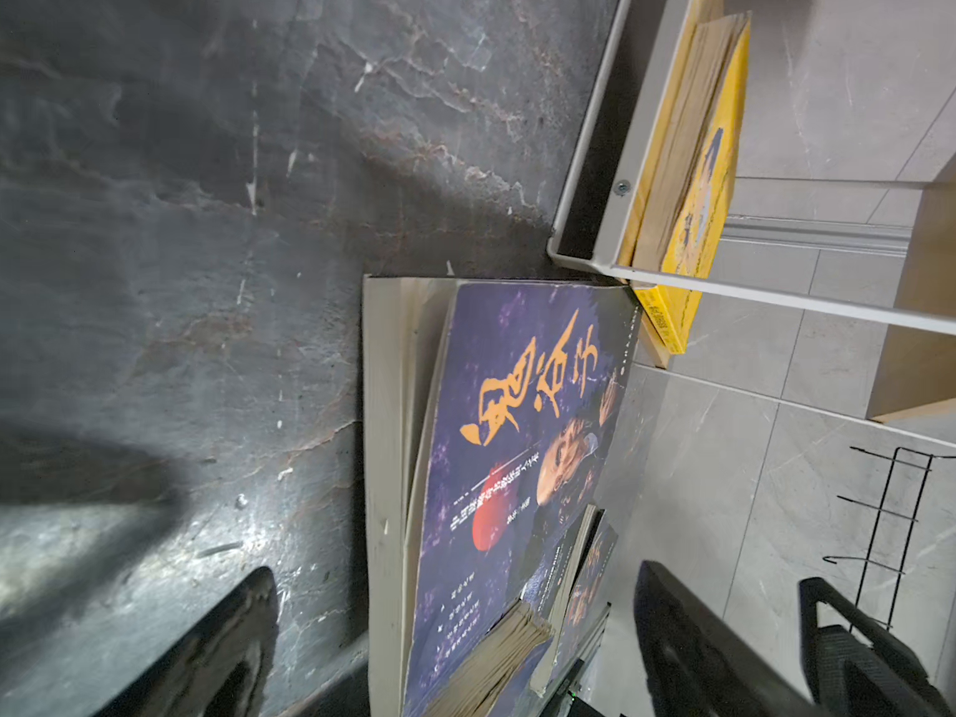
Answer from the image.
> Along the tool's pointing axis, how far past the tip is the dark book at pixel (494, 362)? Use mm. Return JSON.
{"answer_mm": 58}
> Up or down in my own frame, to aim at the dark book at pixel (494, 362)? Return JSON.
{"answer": "up"}
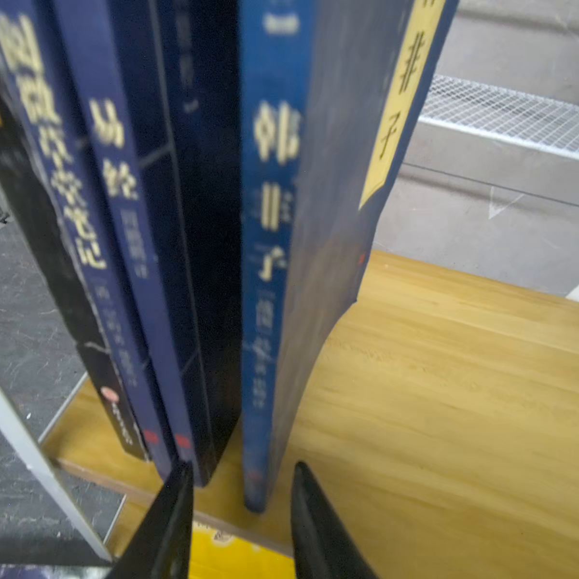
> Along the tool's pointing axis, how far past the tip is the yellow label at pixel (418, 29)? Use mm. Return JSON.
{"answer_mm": 55}
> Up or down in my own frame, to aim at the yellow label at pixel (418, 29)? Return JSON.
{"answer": "up"}
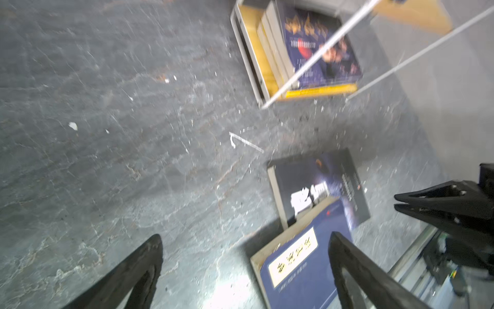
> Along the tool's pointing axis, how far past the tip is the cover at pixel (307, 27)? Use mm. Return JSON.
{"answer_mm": 318}
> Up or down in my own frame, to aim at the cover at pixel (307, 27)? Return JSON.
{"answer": "up"}
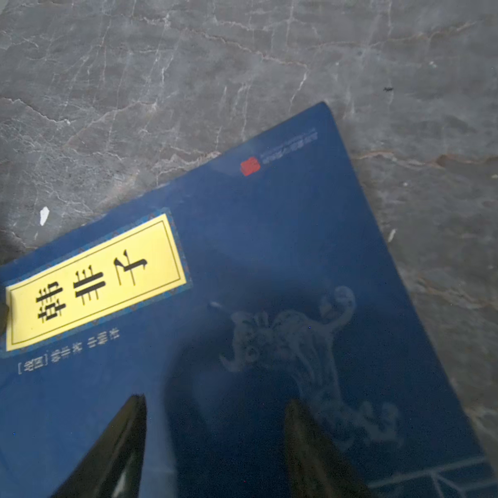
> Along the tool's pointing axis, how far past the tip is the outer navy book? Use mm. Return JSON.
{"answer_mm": 23}
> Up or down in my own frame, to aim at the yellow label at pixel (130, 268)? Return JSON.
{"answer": "up"}
